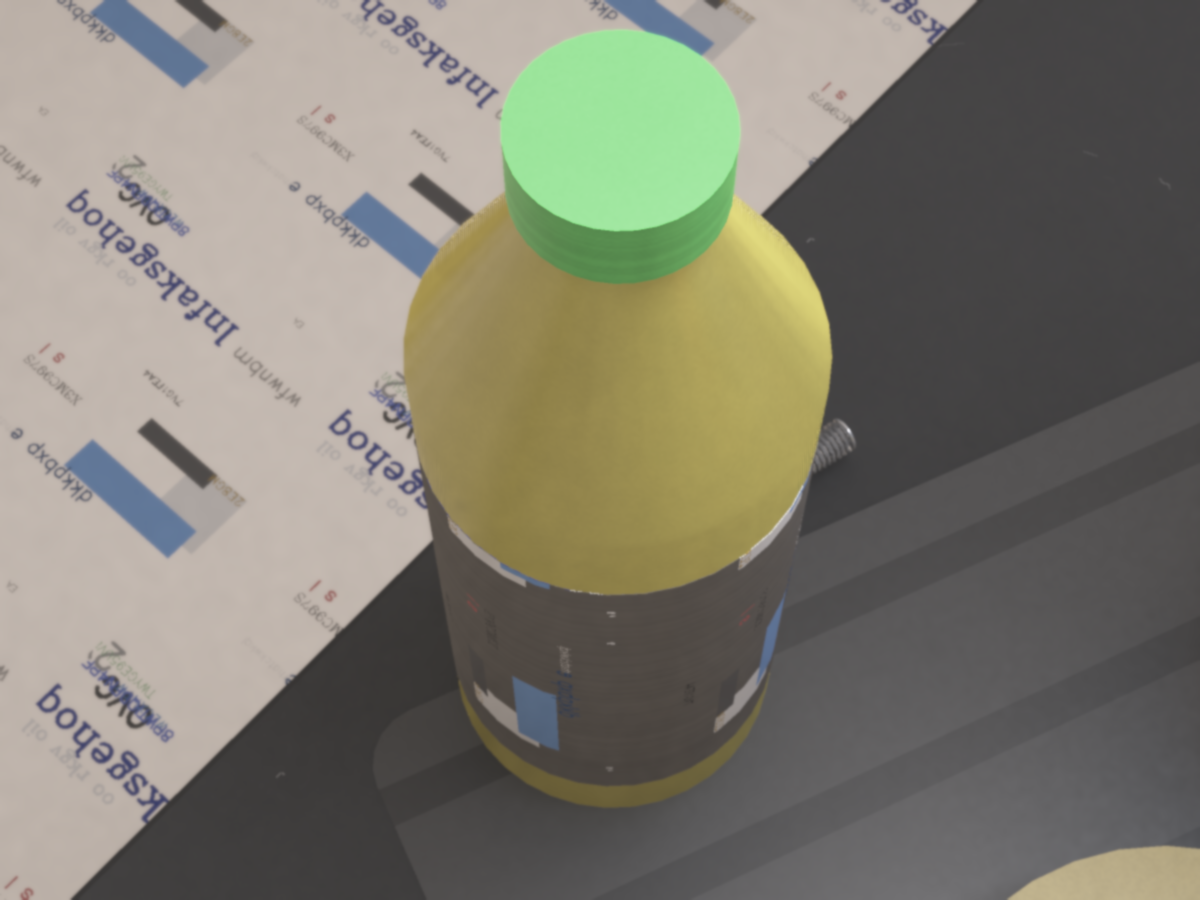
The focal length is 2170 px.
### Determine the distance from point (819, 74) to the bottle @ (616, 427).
127.9 cm.

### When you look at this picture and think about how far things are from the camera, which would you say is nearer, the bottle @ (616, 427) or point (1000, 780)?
The bottle @ (616, 427).

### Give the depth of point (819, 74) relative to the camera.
153.9 cm.

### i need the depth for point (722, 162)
26.9 cm.

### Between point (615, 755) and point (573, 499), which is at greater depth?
Point (615, 755).

